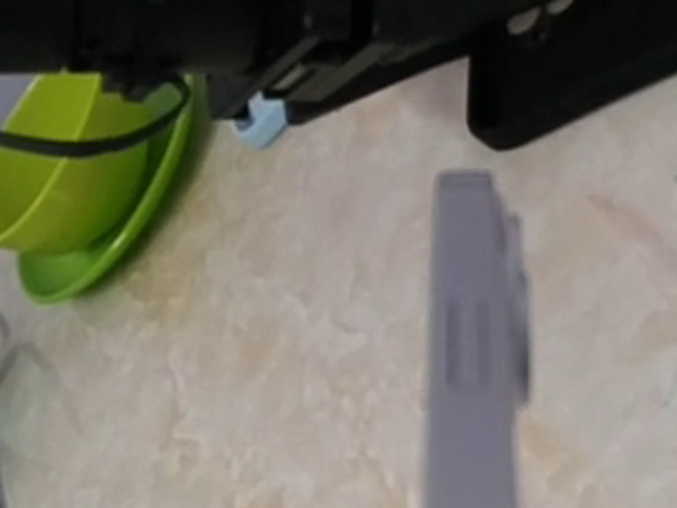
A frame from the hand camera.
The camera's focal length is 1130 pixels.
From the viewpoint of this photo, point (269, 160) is 0.492 m away.
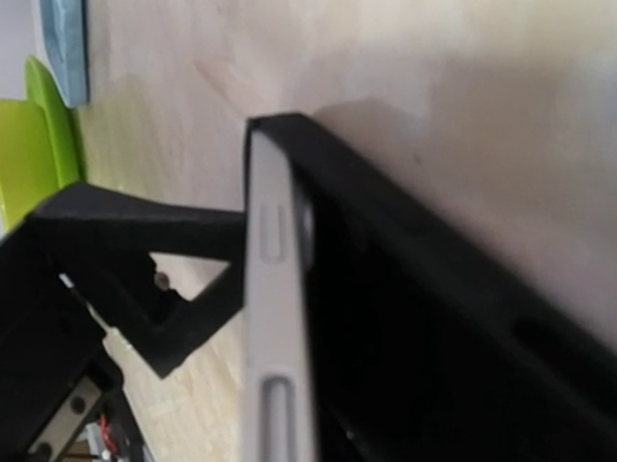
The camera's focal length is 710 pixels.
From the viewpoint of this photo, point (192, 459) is 0.344 m away.
